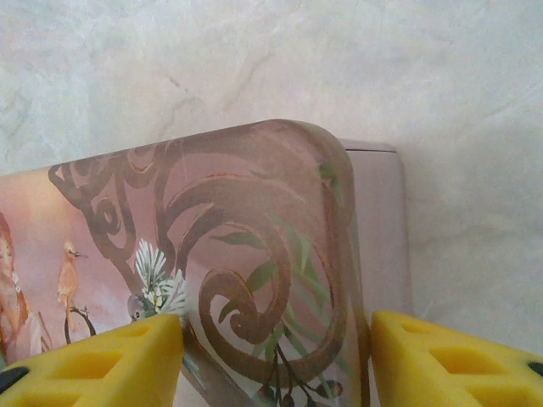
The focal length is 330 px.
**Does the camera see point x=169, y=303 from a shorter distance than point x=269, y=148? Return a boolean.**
false

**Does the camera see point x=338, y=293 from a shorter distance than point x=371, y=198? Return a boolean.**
true

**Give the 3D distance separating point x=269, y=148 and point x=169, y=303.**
My estimate is 5.5 centimetres.

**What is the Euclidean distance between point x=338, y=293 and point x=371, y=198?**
roughly 5.4 centimetres

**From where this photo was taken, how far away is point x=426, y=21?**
It's roughly 12.6 centimetres from the lens.

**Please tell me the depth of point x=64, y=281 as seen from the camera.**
13.1 centimetres.

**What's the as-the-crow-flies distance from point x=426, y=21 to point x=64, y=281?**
That's roughly 17.3 centimetres.

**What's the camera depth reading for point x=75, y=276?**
Point x=75, y=276 sits about 12.6 centimetres away.

